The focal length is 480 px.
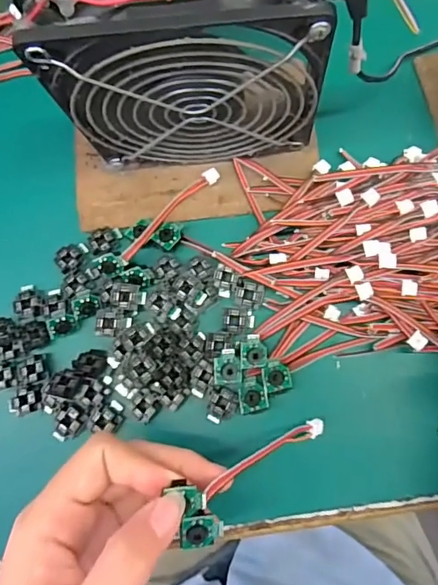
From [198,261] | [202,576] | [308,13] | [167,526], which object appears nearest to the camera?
[308,13]

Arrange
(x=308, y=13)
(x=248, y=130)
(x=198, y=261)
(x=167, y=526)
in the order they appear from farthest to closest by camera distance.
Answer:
(x=198, y=261) > (x=248, y=130) > (x=167, y=526) > (x=308, y=13)

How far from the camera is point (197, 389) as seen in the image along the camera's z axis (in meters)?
0.26

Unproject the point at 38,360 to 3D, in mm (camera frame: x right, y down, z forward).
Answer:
(-96, 35, 272)

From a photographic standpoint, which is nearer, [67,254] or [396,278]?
[396,278]

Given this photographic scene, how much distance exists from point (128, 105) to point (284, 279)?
0.398 feet

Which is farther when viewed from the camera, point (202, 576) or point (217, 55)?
point (202, 576)

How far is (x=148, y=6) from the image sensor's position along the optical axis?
0.17m

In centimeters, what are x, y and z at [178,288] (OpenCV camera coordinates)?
(-2.1, -0.3, 26.0)

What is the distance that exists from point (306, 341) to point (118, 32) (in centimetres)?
17.7

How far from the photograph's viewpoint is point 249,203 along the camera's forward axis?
0.28m

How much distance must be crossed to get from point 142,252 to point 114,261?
2.1 centimetres

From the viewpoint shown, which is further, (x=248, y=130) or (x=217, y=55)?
(x=248, y=130)

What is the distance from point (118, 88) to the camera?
19.5 centimetres

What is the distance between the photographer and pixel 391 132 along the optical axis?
0.920 ft

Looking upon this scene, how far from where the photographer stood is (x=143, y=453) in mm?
218

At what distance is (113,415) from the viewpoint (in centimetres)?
26.4

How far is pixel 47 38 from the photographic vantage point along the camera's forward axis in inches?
6.65

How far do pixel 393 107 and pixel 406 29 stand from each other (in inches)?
2.18

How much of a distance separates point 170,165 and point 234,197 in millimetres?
43

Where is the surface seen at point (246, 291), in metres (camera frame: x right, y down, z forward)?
(0.016, -0.001, 0.266)

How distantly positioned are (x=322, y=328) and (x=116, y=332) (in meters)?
0.11

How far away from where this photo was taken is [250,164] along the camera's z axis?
0.28 m
